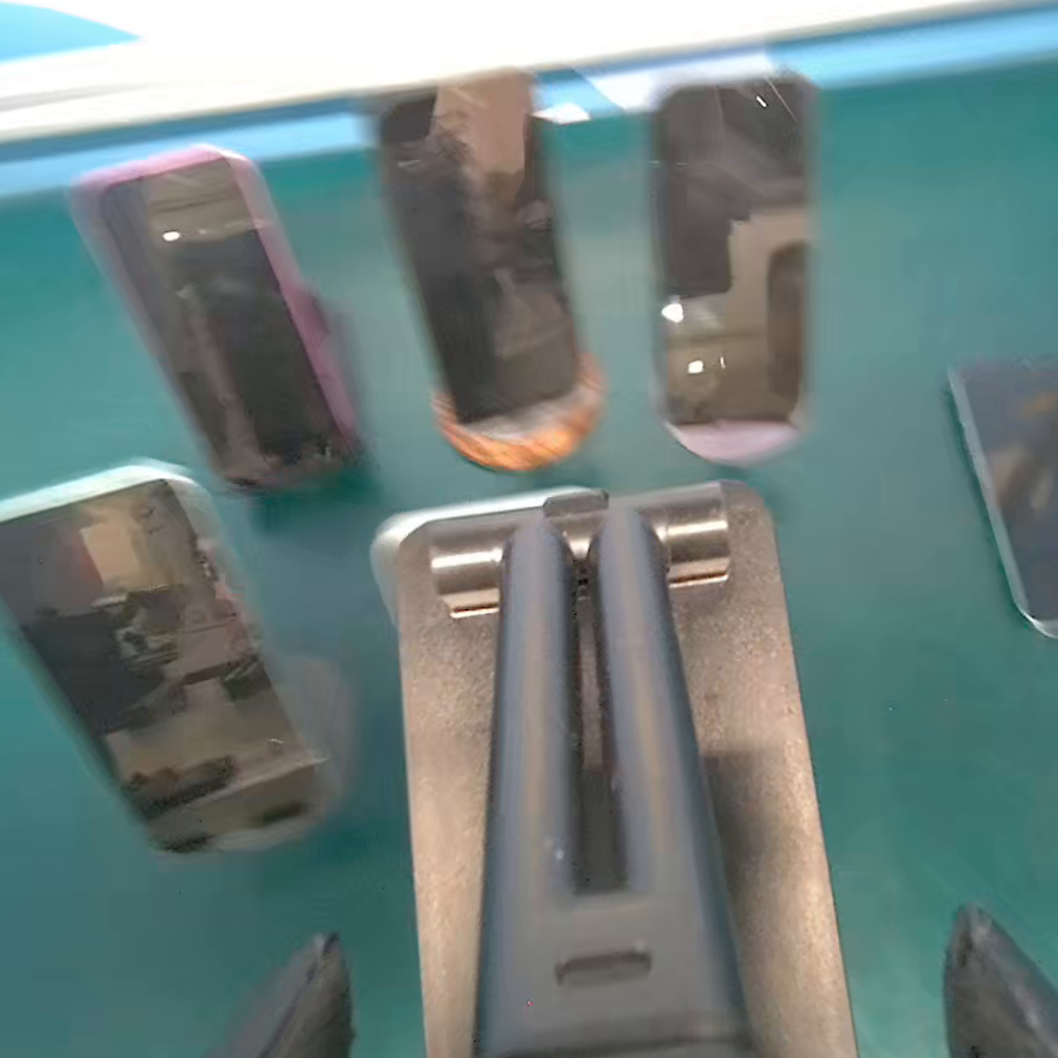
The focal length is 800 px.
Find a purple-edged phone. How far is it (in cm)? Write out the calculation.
Position in the image: (179, 222)
Edge pixels: (153, 349), (302, 280)
Span in pixels = sqrt((302 - 153)**2 + (349 - 280)**2) = 164 px
True span ~ 7.3 cm
Depth = focal length * true span / span in pixels = 800 * 7.3 / 164 = 35.6 cm
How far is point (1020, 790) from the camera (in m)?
0.347
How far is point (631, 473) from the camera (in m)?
0.434
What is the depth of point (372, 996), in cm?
31.9
